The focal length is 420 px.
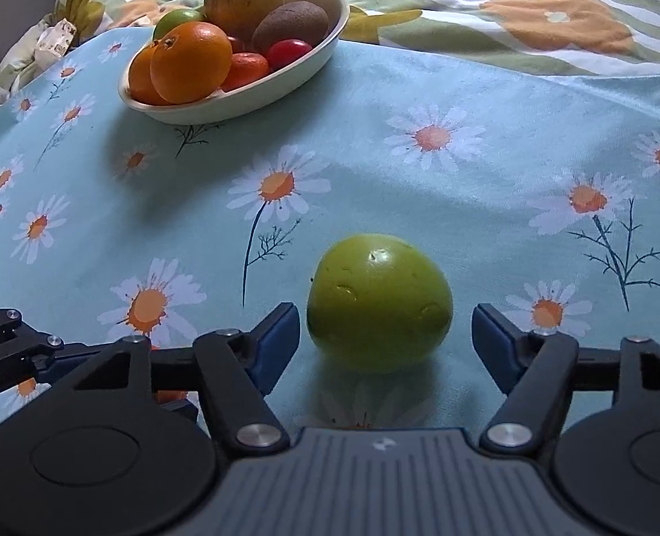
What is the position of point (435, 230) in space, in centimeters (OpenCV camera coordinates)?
(5.2, -1.8, 20.7)

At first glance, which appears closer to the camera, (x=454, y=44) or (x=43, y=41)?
(x=454, y=44)

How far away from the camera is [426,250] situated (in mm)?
203

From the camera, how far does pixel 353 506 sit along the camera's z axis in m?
0.048

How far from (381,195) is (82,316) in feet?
0.627

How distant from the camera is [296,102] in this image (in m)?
0.285

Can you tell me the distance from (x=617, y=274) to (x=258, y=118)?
0.803ft

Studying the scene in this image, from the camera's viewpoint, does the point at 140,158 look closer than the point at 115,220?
No

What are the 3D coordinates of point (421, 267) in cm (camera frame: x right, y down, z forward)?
(2.9, 0.0, 13.4)

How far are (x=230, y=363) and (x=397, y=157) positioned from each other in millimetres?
182

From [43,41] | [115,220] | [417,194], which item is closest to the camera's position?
[417,194]

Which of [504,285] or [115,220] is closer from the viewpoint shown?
[504,285]

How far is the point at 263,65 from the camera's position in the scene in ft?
0.883

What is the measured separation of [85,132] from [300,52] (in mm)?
220

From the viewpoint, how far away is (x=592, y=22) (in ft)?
1.789

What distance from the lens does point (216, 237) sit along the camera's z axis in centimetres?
23.5

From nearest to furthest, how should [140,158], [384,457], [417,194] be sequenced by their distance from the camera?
1. [384,457]
2. [417,194]
3. [140,158]

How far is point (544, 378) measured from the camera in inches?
2.90

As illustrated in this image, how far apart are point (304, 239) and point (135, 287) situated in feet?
0.339

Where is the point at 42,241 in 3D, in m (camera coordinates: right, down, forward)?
(-0.220, -0.012, 0.270)

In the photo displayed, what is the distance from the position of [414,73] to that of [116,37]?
0.418 metres

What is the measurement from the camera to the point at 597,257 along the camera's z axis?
0.178 meters

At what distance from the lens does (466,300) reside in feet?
0.608
